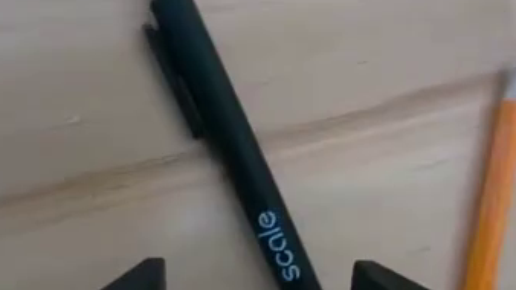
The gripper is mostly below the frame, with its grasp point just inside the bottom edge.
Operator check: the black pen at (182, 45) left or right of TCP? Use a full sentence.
For alignment with the black pen at (182, 45), the direction of travel is left.
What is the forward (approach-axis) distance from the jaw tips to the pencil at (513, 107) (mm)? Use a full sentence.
In the pointing direction, the distance still to close between the jaws and the pencil at (513, 107) is 46 mm.
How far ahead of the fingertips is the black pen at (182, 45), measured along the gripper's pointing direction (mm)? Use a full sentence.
In the gripper's forward direction, the gap from the tips to the black pen at (182, 45) measures 25 mm.
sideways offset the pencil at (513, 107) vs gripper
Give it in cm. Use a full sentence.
The lateral offset of the pencil at (513, 107) from the gripper fingertips is 7.6 cm to the right.
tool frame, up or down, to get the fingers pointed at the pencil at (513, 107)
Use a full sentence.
In the tool frame, the vertical direction toward the pencil at (513, 107) is up.
